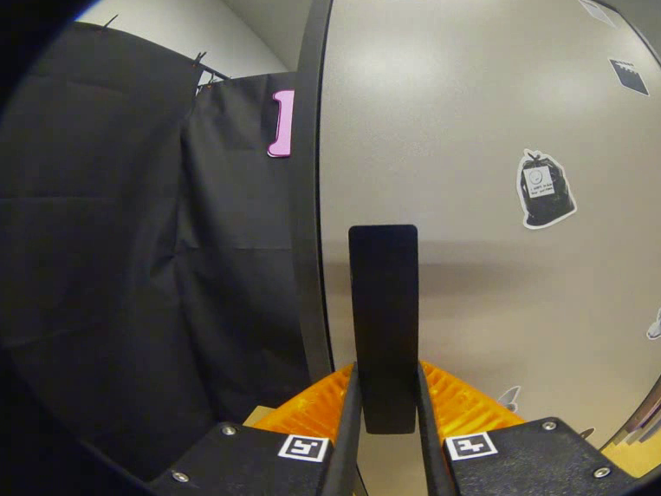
Input: Less than 40 centimeters from the camera: is that where the spot at pixel x=259, y=320 is?
Output: no
Input: Give me the depth of the spot at pixel x=167, y=150. Round it.
Output: Maybe 88 centimeters.
Input: Camera distance of the spot at pixel x=388, y=385? Round it.
Output: 12 centimeters, roughly.
Input: what depth is the spot at pixel x=281, y=188 at
Round it.
Output: Close to 96 centimeters.
Input: I'm checking: the spot at pixel x=203, y=316 further than 40 centimeters from the camera?
Output: yes
